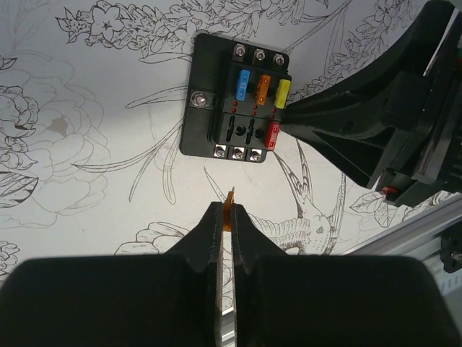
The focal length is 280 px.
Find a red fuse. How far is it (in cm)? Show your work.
Pixel: (273, 130)
Edges: (268, 149), (275, 122)
Apparent size = √((275 - 268)² + (149 - 122)²) = 28 px
Physical size ≈ 2.0 cm
Distance from the camera = focal length · physical size / apparent size = 280 · 2.0 / 28 = 20.0 cm
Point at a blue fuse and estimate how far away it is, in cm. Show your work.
Pixel: (242, 81)
Edges: (239, 99), (245, 69)
Apparent size = √((245 - 239)² + (99 - 69)²) = 31 px
Physical size ≈ 1.9 cm
Distance from the camera = focal length · physical size / apparent size = 280 · 1.9 / 31 = 17.2 cm
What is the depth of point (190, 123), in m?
0.21
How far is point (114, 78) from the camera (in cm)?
18.6
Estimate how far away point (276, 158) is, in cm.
24.3
